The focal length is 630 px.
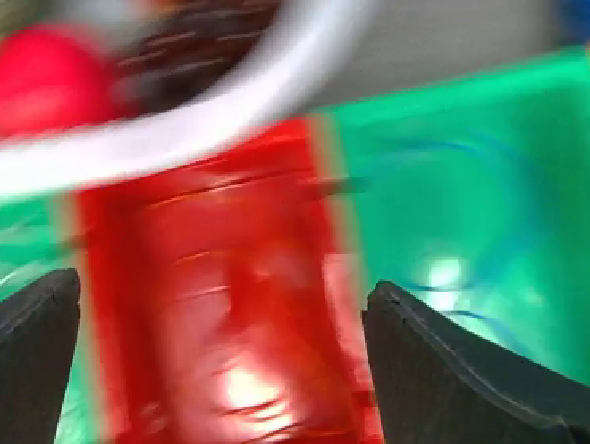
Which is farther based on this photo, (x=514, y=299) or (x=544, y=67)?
(x=514, y=299)

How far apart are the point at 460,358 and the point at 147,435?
221 millimetres

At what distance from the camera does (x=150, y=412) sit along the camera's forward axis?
29.1 centimetres

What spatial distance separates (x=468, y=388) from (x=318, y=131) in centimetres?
19.0

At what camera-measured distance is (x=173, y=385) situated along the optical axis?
31.4 centimetres

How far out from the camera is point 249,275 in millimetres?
321

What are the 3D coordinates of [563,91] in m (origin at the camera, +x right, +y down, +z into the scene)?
(0.112, -0.055, 0.272)

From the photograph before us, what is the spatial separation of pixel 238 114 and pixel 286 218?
4.86 inches

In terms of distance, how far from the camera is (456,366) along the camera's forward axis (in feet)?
0.31

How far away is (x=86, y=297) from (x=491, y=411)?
219 millimetres

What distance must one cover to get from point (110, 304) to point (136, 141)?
0.10 metres

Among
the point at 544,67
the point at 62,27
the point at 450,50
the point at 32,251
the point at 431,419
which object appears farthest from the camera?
the point at 450,50

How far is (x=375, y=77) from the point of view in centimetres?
35.1

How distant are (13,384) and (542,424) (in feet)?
0.27

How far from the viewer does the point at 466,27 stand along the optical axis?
0.35 meters

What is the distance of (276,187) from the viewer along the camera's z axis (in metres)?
0.32

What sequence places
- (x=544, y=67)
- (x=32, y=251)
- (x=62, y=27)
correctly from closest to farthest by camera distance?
1. (x=544, y=67)
2. (x=62, y=27)
3. (x=32, y=251)

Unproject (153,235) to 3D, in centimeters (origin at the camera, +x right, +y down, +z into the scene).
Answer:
(-7.5, 0.7, 32.4)

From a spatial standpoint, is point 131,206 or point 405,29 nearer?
point 131,206

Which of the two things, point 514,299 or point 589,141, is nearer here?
point 589,141

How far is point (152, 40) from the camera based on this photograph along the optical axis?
0.952 feet

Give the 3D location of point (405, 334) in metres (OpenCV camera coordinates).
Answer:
(0.020, 0.021, 0.119)

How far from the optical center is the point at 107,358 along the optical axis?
0.870ft
